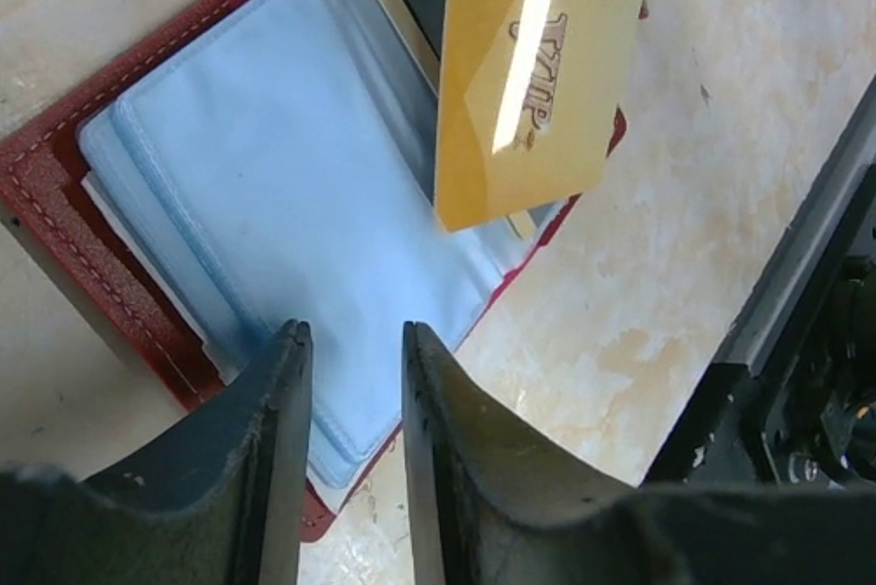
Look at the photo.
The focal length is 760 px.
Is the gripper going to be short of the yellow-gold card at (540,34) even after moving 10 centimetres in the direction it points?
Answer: Nope
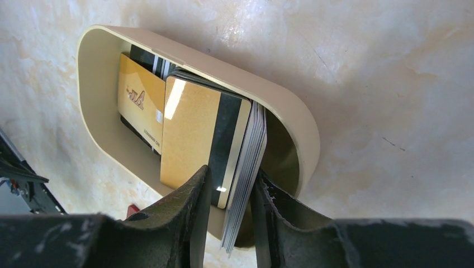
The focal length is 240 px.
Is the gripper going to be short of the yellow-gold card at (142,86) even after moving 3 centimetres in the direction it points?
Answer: Yep
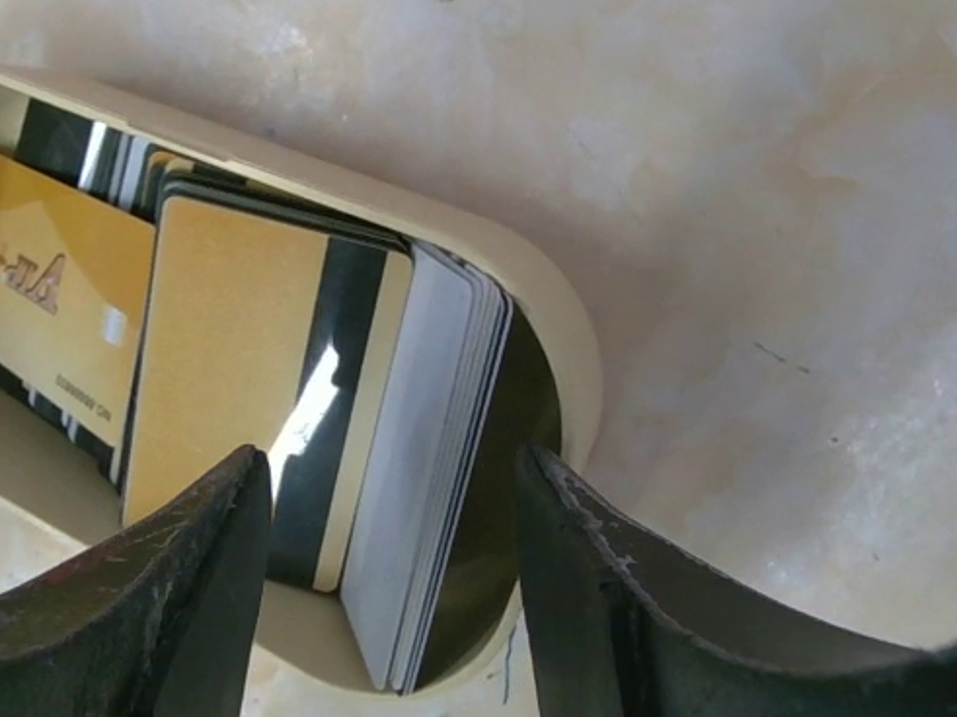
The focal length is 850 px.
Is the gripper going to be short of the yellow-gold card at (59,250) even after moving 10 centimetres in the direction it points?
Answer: Nope
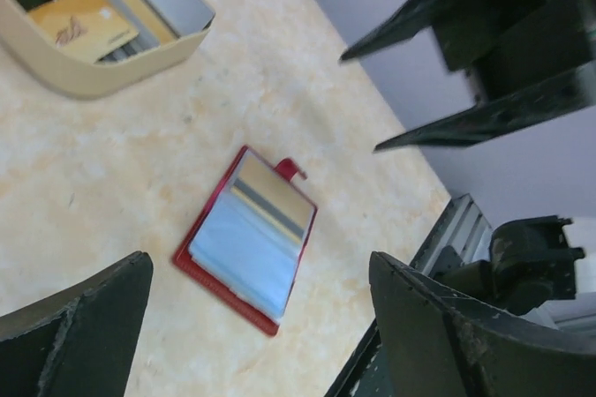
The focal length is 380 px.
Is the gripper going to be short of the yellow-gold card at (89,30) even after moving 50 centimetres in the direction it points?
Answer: Nope
